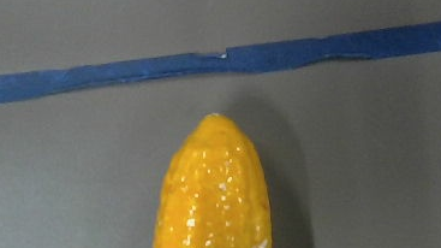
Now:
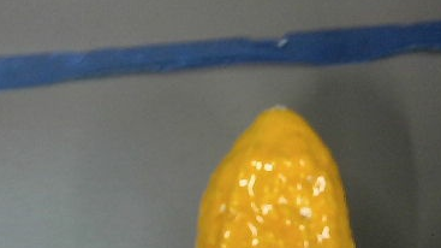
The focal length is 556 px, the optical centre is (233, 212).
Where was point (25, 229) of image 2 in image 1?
[22, 215]
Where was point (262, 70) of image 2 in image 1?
[208, 79]
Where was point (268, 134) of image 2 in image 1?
[207, 127]
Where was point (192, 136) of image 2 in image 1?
[154, 134]
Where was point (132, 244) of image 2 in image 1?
[109, 225]
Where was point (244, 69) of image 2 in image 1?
[193, 78]
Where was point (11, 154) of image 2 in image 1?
[9, 154]
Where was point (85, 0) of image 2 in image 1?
[65, 28]
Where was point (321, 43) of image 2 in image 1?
[254, 56]
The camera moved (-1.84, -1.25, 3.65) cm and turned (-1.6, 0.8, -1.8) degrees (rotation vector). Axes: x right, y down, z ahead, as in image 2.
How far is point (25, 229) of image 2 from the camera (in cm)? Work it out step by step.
Match in image 1: (22, 215)
Lens distortion: small
With the camera's turn undone = (22, 215) rotated by (1.6, -0.8, 1.8) degrees = (13, 193)
Disparity in y = 193 - 229 = -36 px
Pixels from centre = 193 - 212 = -19 px
Depth = (focal length · move down - pixels from centre · move ahead) / disparity = (556 · (-1.25) - (-19) · 3.65) / (-36) = (-695 - (-69.35)) / (-36) = -625.65 / (-36) = 17.4 cm
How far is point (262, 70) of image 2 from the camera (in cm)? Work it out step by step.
Match in image 1: (208, 79)
Lens distortion: small
With the camera's turn undone = (208, 79) rotated by (1.6, -0.8, 1.8) degrees = (204, 62)
Disparity in x = 204 - 262 = -58 px
Pixels from centre = 204 - 233 = -29 px
Depth = (focal length · move right - pixels from centre · move ahead) / disparity = (556 · (-1.84) - (-29) · 3.65) / (-58) = (-1023.04 - (-105.85)) / (-58) = -917.19 / (-58) = 15.8 cm
